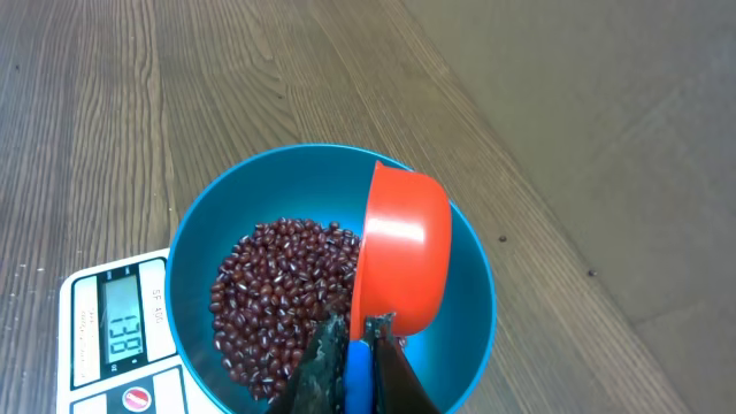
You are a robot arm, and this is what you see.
(1) To aim straight at the scale near (123, 375), how far up or down in the end effector's frame should the gripper travel? Roughly is fine. Reply in plain English.
Solution: 10 centimetres down.
(2) How far do the fingertips need to slide left or right to match up with the scale near (123, 375)? Roughly is fine. Reply in plain English.
Solution: Just about 14 centimetres left.
(3) What's the sideways correction so the jaws line up with the round deep bright blue bowl near (305, 182)? Roughly is fine. Reply in plain English.
Solution: Around 4 centimetres left.
(4) What's the camera depth reading for the scale near (123, 375)? Roughly is fine. Reply in plain English.
Solution: I'd estimate 21 centimetres.
(5) Does the orange scoop near (407, 228) lie on the left-hand or right-hand side of the gripper? Reply in plain English.
Solution: Looks like right.
(6) How far ahead of the fingertips, in the direction they point, is the orange scoop near (407, 228)? Roughly is fine. Reply in plain English.
Solution: 3 centimetres from the fingertips.
